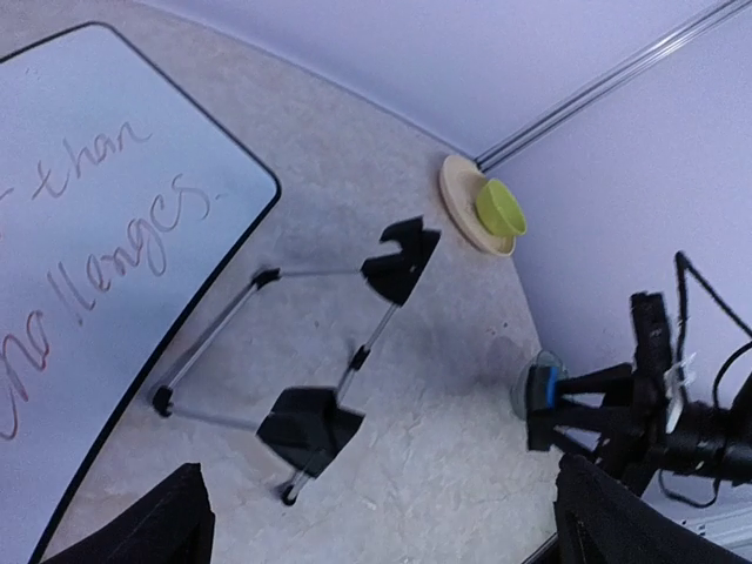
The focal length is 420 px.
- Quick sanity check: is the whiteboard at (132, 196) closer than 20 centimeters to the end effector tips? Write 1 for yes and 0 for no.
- 0
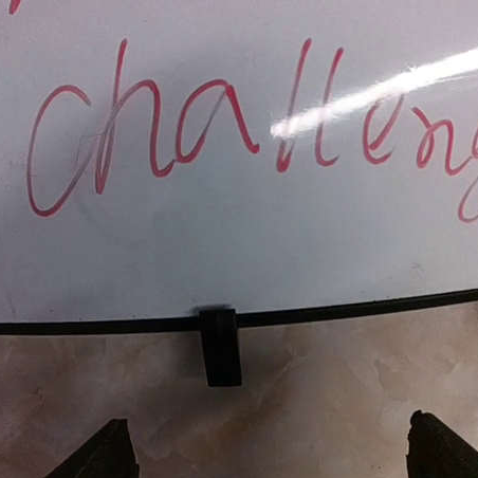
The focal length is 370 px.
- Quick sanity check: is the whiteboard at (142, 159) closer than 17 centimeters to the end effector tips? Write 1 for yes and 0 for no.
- 1
